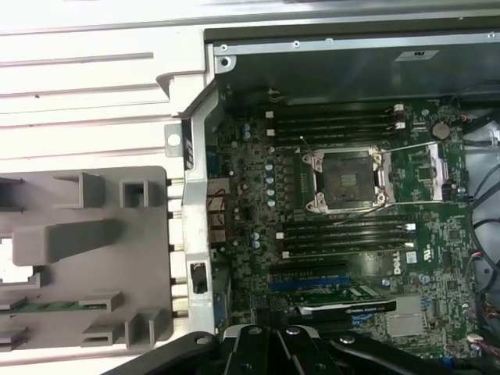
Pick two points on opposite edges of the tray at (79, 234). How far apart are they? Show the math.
Actual span ≈ 19.3 cm
Edges: (83, 171), (86, 346)
Span in the image = √((86 − 83)² + (346 − 171)²) = 175 px
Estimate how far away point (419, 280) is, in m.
0.359
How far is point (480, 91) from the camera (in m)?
0.357
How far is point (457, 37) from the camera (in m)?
0.216
